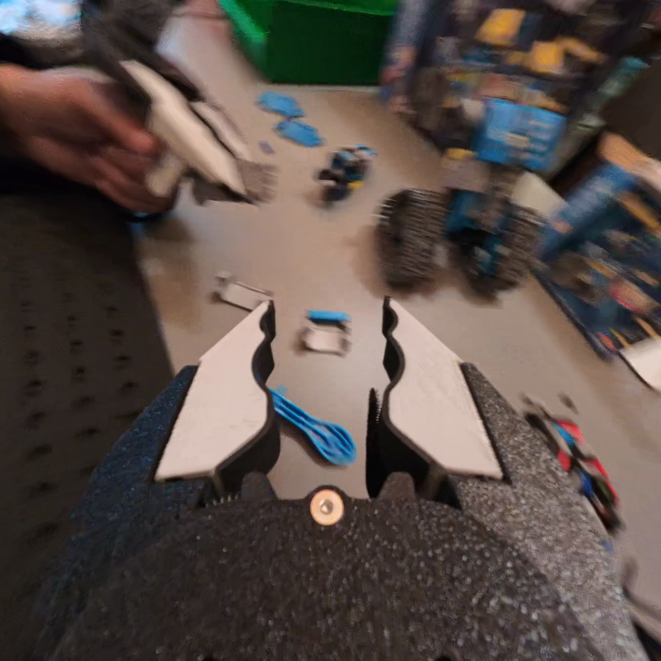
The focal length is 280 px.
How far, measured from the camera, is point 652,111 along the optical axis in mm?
291

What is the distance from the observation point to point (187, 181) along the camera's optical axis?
1.039ft

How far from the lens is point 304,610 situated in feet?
0.132

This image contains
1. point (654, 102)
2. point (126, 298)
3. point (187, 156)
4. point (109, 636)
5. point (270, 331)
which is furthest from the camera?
point (654, 102)

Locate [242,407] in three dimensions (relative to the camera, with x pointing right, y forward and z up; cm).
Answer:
(-2.4, 7.6, -2.1)

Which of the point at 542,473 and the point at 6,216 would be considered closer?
the point at 542,473

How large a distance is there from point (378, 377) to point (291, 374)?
0.263 feet

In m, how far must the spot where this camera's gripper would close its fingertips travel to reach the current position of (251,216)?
0.219

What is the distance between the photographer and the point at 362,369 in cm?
25.6

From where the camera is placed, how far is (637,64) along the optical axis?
29.9 centimetres

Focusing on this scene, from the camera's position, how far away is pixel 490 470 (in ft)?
0.201

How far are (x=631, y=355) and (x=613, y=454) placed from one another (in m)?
0.149

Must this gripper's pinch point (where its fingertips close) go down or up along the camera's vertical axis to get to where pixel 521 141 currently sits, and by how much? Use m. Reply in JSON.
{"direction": "up", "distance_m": 0.147}

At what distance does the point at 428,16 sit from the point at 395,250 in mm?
378

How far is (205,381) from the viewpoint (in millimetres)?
85

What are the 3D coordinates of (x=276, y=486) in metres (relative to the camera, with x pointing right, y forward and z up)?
(-0.038, 0.196, -0.110)

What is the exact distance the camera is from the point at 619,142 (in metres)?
0.310

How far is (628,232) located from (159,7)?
0.471 m

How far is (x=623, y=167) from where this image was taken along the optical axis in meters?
0.305

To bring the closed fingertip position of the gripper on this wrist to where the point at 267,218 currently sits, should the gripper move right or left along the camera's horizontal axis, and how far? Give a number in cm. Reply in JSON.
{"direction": "left", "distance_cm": 7.2}

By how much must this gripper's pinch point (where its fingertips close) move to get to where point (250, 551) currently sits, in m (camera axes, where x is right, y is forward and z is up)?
(-0.013, -0.106, -0.052)

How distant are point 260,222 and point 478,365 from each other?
0.283 meters

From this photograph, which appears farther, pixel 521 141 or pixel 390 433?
pixel 521 141

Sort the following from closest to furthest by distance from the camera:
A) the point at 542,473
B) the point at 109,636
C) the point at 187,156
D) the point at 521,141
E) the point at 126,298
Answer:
the point at 109,636
the point at 542,473
the point at 187,156
the point at 126,298
the point at 521,141

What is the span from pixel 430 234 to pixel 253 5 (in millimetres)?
618

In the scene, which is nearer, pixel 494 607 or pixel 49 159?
pixel 494 607

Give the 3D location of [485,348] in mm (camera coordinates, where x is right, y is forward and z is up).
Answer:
(169, 301, -20)
